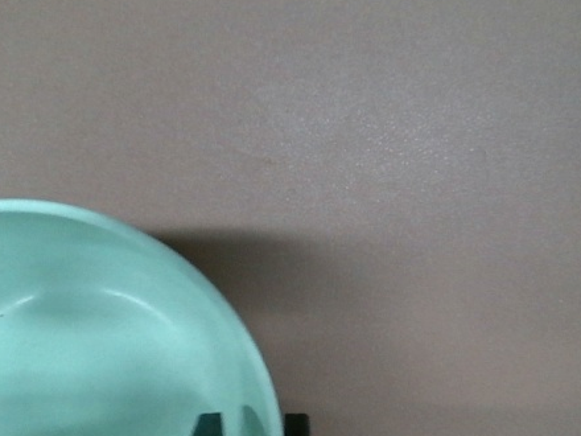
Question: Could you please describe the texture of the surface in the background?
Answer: The surface has a fine, slightly grainy texture with small shiny speckles where the light catches it.

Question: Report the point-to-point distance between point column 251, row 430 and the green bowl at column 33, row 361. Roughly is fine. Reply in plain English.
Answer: A string stretched from point column 251, row 430 to the green bowl at column 33, row 361 would measure 0.08 meters.

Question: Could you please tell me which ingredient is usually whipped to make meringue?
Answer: Egg whites, usually with sugar.

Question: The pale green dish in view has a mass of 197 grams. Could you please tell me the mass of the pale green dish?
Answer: The pale green dish has a mass of 197 grams.

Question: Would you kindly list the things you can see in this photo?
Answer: I can see part of a pale green bowl, a greyish-brown surface and two dark gripper tips.

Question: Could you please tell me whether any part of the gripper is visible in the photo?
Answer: Yes, two dark gripper tips show at the bottom edge.

